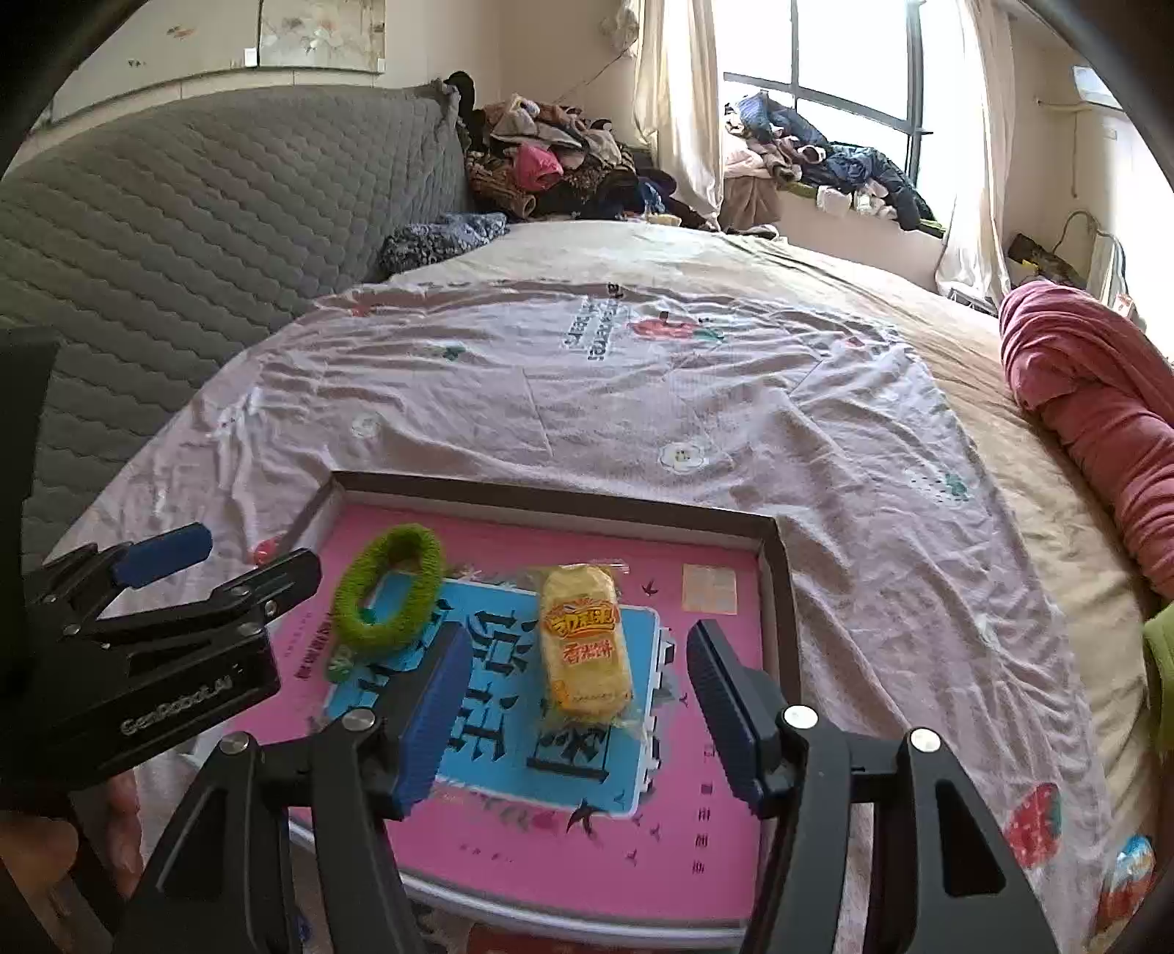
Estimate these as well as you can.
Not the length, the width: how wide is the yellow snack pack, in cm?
3.9

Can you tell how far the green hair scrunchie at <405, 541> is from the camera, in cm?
26.1

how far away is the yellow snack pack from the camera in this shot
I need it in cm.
20.2

